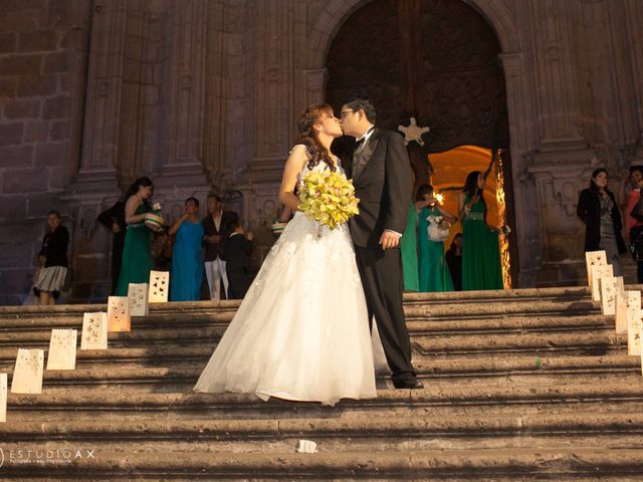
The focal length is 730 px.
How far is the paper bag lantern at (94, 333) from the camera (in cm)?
659.4
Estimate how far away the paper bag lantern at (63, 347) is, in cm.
612.1
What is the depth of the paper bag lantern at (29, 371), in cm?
564.8
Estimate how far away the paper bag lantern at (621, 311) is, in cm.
598.8
